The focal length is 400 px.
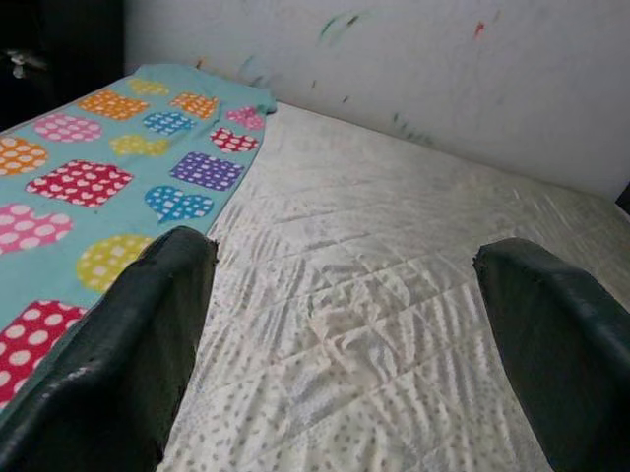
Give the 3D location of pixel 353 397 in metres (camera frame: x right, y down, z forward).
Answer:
(0.048, 0.211, 0.512)

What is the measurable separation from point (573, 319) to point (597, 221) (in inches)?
54.93

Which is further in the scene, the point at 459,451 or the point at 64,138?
the point at 64,138

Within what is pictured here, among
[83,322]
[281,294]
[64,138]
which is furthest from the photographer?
[64,138]

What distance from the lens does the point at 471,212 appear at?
103.9cm

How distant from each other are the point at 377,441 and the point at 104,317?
0.486m

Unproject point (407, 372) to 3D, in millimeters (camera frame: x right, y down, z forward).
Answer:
(128, 198, 566)

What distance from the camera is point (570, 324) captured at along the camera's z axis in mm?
67

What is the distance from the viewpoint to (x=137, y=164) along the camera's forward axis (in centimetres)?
82.0

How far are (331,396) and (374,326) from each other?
0.149 m

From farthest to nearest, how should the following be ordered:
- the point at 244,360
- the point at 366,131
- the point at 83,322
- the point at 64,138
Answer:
the point at 366,131, the point at 64,138, the point at 244,360, the point at 83,322

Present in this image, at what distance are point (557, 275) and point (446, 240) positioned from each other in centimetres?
85.5

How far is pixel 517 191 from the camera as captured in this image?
48.99 inches

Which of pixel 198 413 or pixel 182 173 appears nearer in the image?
pixel 198 413

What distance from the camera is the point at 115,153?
82.9cm

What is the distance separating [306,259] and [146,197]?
320mm

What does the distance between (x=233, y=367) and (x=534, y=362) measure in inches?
18.66

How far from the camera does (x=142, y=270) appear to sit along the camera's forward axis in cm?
7.1

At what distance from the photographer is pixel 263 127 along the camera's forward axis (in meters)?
1.136

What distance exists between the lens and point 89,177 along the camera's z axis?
2.441 feet

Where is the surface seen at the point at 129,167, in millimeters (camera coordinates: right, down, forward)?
(-376, -131, 803)

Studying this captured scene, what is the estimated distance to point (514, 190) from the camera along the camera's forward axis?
124.7 cm

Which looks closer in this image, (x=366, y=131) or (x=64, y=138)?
(x=64, y=138)
